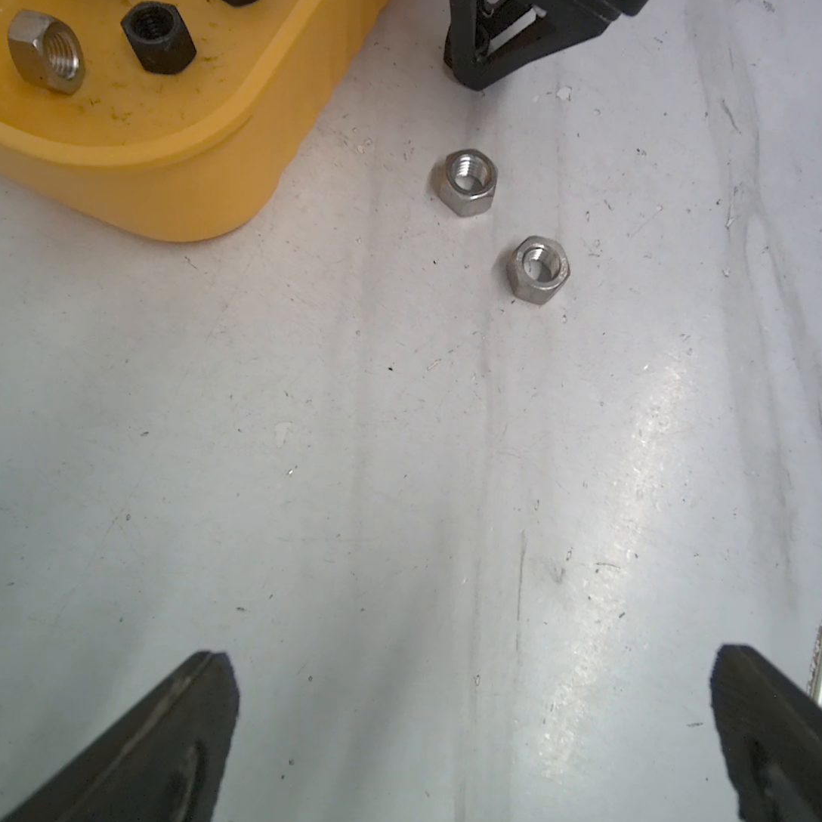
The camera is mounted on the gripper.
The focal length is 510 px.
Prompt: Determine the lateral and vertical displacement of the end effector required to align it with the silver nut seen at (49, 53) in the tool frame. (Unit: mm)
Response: Left: 156 mm, then up: 104 mm

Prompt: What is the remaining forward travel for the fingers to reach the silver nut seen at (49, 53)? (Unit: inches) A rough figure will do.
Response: 7 in

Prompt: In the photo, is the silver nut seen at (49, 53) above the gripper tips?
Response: Yes

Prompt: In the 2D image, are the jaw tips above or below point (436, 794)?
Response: Above

